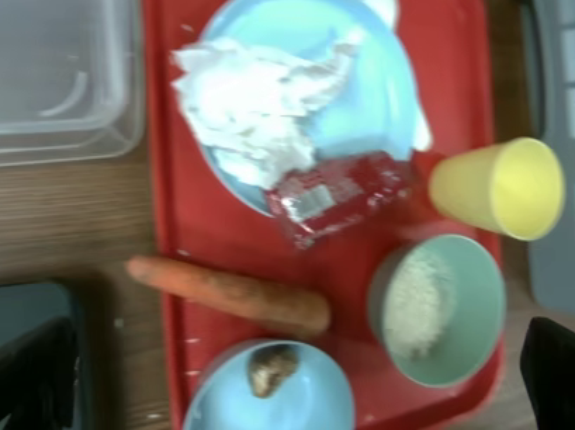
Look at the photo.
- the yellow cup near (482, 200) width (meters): 0.064
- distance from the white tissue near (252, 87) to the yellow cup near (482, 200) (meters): 0.185
